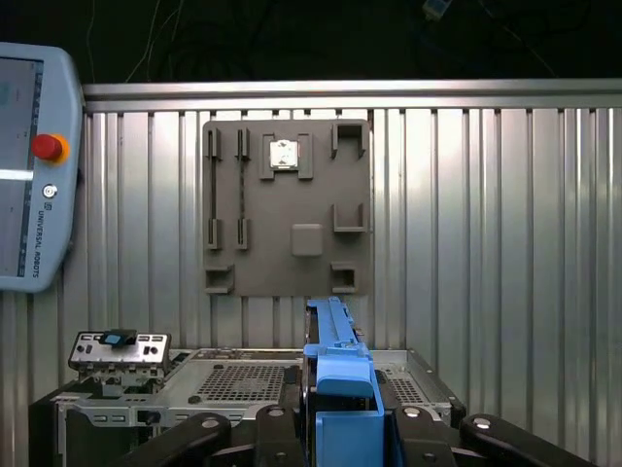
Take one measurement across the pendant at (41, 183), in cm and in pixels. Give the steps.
Real size: about 29.2 cm
Edges: (41, 46), (41, 291)
Size in the image = 291 - 46 = 245 px
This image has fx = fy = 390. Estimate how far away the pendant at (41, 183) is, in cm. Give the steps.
Distance = focal length * real size / size in the image = 390 * 29.2 / 245 = 46.5 cm
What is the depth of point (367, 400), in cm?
12.1
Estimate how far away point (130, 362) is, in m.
0.351
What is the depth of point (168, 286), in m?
0.488
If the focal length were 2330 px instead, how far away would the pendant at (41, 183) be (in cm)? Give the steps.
Distance = focal length * real size / size in the image = 2330 * 29.2 / 245 = 277.7 cm
